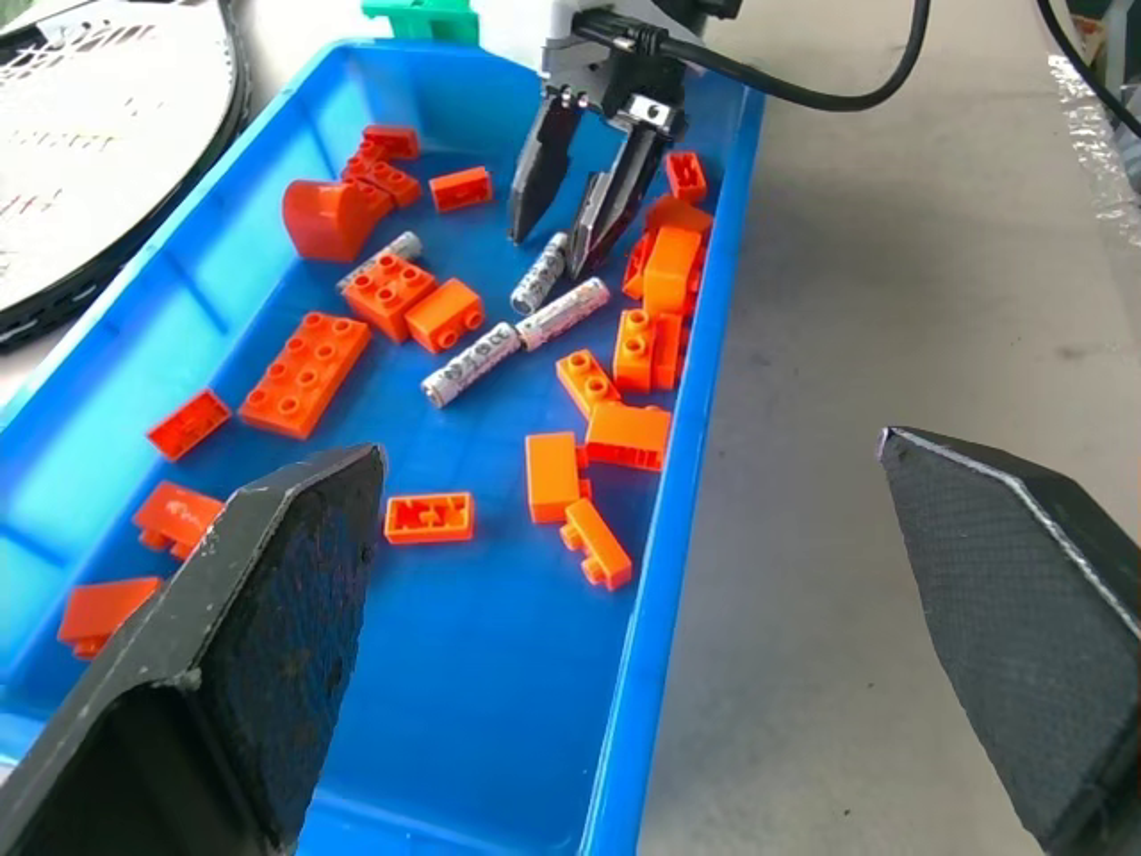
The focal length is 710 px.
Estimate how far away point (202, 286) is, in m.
0.294
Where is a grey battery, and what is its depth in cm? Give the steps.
Pixel: (496, 343)
Edge pixels: (428, 398), (514, 332)
Apparent span = √((514 − 428)² + (398 − 332)²) = 108 px
Physical span ≈ 4.5 cm
Distance from the camera = focal length × physical span ÷ apparent span = 710 × 4.5 ÷ 108 = 29.6 cm
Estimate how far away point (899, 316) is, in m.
0.310
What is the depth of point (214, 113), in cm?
43.4
